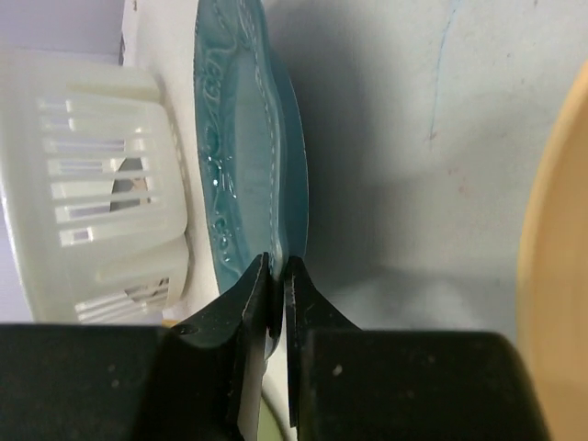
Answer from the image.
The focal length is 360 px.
What depth would a depth sensor at the camera report for point (39, 73)? Answer: approximately 13.6 inches
I need to know which is nearer the camera, point (427, 15) or point (372, 236). Answer: point (427, 15)
What distance is point (340, 99) from the camera at? Answer: approximately 6.5 inches
